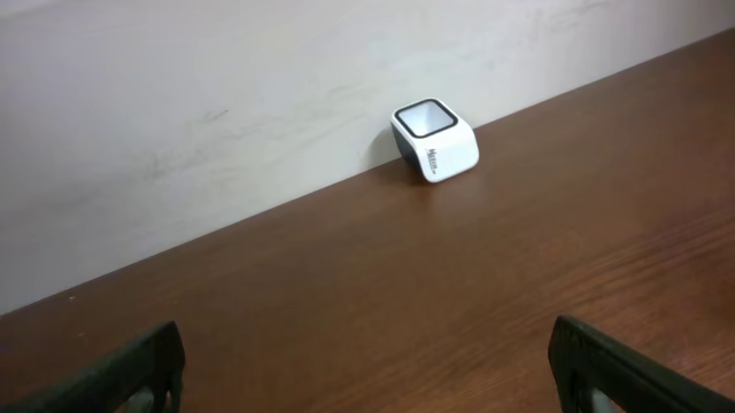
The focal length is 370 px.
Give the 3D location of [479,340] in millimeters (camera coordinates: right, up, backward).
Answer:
(88, -106, -296)

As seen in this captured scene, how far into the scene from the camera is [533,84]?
67.2cm

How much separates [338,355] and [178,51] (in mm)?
458

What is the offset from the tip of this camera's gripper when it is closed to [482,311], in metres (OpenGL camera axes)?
(0.099, -0.056, -0.225)

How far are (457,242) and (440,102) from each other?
0.262m

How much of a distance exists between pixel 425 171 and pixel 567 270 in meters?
0.243

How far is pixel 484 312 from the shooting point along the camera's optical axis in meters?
0.319

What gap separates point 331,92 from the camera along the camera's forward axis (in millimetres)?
586

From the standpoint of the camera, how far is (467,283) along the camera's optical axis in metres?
0.353

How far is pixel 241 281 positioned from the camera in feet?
1.539

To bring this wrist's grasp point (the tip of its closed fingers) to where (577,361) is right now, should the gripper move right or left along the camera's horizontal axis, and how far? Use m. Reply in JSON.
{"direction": "right", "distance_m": 0.047}

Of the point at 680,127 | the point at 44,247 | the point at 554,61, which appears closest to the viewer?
the point at 680,127

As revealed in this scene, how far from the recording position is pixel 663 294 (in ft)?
0.926

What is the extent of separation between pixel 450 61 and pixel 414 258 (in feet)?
1.224

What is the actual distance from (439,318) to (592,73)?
24.37 inches

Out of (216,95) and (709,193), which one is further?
(216,95)

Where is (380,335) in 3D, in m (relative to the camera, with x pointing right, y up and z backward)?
(0.010, -0.114, -0.331)

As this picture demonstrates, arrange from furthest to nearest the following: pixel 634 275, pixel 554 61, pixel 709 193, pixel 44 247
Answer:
pixel 554 61
pixel 44 247
pixel 709 193
pixel 634 275

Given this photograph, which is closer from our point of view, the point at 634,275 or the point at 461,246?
the point at 634,275

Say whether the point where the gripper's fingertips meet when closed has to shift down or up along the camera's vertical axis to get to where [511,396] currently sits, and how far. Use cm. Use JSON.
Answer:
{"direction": "down", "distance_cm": 9.5}

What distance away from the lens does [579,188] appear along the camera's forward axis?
42.9 centimetres

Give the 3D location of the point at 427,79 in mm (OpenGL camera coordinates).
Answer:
(97, 212, -619)

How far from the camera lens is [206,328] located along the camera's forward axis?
0.409 m

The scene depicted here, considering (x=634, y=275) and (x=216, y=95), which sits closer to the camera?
(x=634, y=275)

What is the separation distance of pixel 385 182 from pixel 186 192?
0.316 metres

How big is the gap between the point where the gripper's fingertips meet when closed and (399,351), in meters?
0.232

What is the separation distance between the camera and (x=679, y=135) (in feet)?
1.510
